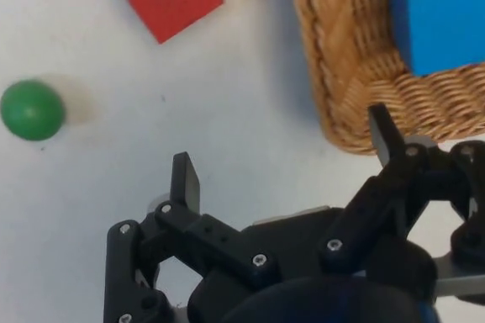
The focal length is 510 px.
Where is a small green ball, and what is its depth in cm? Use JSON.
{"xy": [33, 108], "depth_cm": 36.1}
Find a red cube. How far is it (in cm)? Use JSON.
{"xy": [174, 14], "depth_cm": 30.1}
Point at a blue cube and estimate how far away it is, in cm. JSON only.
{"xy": [443, 34], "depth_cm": 28.4}
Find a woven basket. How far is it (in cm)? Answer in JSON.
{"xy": [342, 92], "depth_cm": 33.4}
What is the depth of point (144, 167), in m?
0.43
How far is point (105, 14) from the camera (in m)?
0.35
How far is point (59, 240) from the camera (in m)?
0.49
